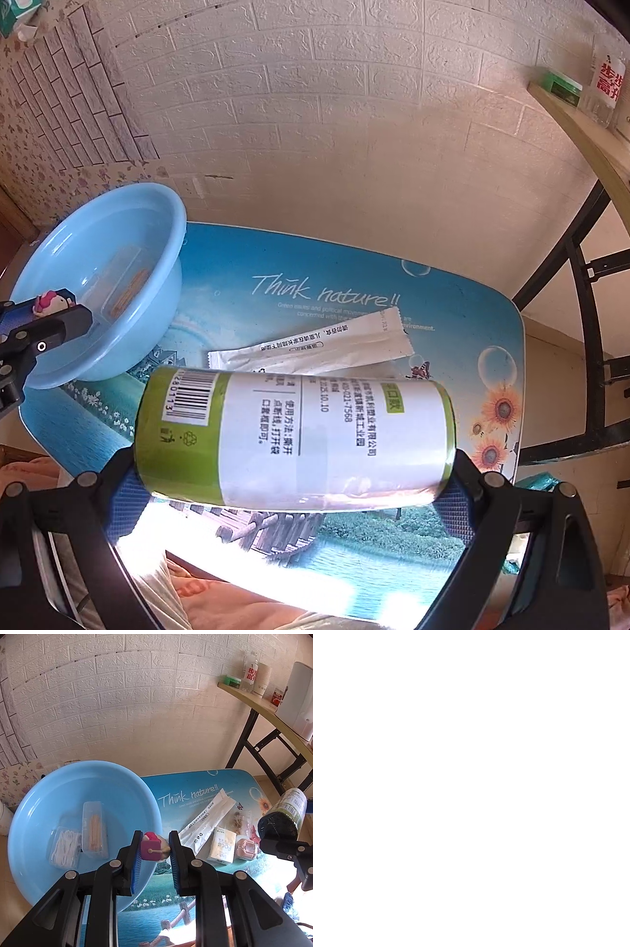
The green-and-white labelled roll at (294, 435) and the surface at (198, 280) are 28.5 centimetres apart.
From the viewpoint of this photo, the surface at (101, 256) is 31.9 centimetres away.
Looking through the camera, the green-and-white labelled roll at (294, 435) is about 7.4 centimetres away.
